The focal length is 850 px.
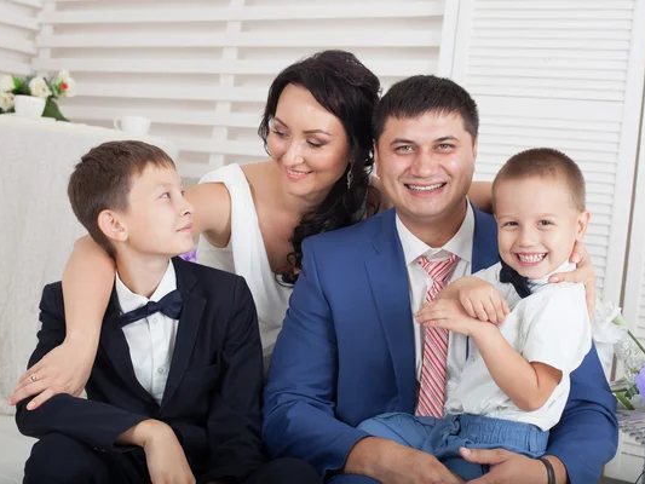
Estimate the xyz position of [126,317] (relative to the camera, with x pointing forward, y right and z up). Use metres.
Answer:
(1.72, -0.40, -0.15)

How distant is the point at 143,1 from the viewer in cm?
423

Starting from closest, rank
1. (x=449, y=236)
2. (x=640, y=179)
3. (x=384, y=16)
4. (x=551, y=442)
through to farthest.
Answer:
(x=551, y=442), (x=449, y=236), (x=640, y=179), (x=384, y=16)

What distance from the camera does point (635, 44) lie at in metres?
3.00

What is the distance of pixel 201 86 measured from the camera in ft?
12.9

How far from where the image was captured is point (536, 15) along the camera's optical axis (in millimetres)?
3162

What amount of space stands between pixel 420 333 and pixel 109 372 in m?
0.66

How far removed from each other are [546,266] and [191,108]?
2.83 m

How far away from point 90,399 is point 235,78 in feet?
8.04

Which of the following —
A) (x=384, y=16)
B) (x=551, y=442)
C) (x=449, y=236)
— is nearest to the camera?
(x=551, y=442)

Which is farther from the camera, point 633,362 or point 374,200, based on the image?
point 374,200

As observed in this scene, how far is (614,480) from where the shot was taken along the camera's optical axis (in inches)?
120

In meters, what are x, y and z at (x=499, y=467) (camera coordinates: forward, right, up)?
(1.45, 0.30, -0.39)

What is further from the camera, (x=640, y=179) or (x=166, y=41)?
(x=166, y=41)

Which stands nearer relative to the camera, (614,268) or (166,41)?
(614,268)

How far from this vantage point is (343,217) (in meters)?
2.10

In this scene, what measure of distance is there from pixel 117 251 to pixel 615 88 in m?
1.99

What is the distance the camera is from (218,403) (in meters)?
1.77

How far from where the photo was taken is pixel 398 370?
1.76 meters

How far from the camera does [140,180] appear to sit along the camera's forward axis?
1761 mm

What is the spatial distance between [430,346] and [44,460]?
2.53 ft

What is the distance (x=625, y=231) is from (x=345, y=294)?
5.03ft

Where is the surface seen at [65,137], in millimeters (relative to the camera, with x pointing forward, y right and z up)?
(2690, -814, 332)
